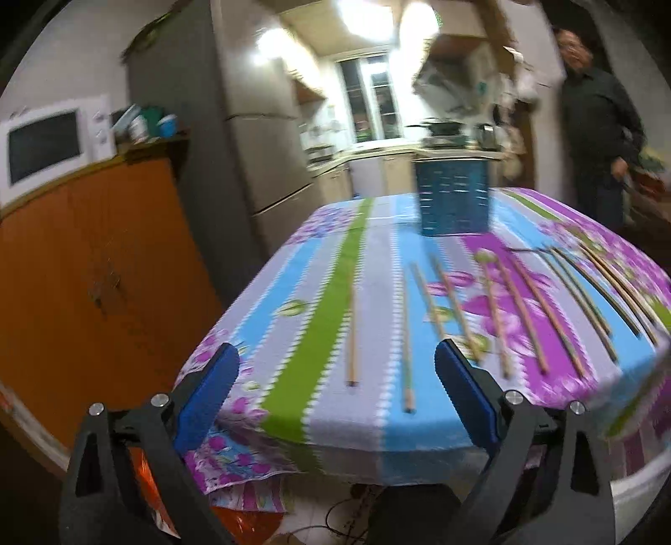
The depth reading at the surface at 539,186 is 111.2 cm.
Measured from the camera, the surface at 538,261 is 29.8 cm away.
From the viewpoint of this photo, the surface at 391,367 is 21.7 cm away.
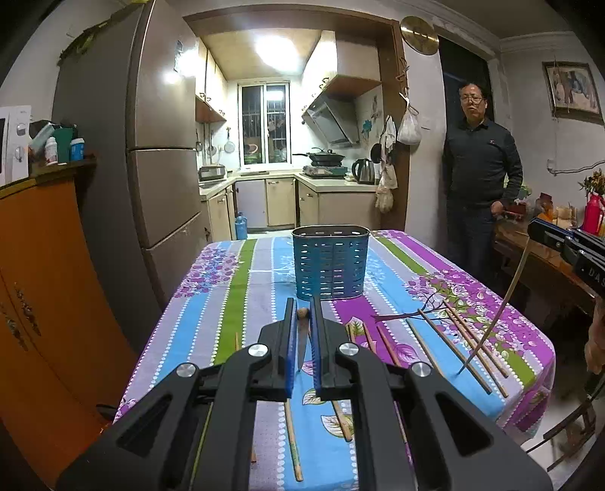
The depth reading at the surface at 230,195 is 242.6 cm.
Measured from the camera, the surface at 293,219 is 316.1 cm away.
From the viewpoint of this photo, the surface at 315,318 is 10.2 cm away.
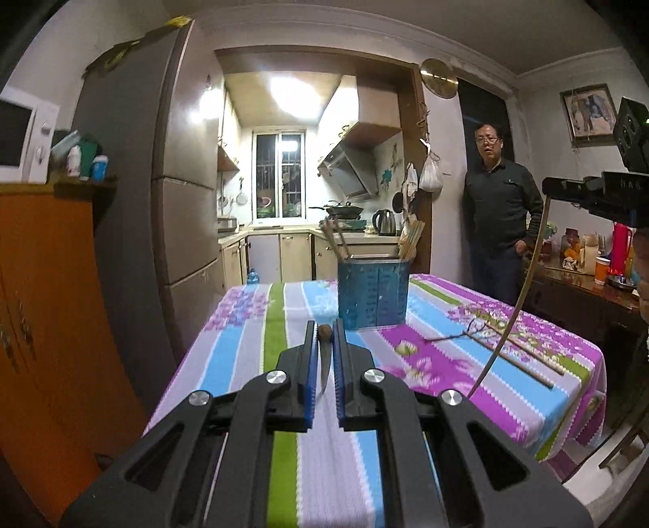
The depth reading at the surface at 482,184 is 124.9 cm.
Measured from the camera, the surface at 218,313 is 57.8 cm away.
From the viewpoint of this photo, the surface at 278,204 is 356.9 cm away.
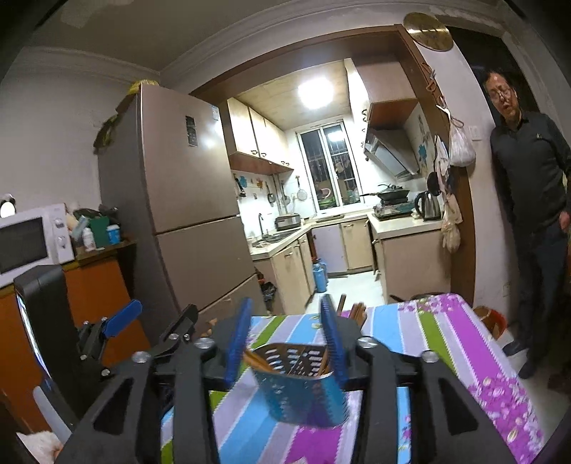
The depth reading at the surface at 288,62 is 112.7 cm.
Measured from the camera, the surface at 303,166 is 330.9 cm away.
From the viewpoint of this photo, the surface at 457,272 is 112.6 cm away.
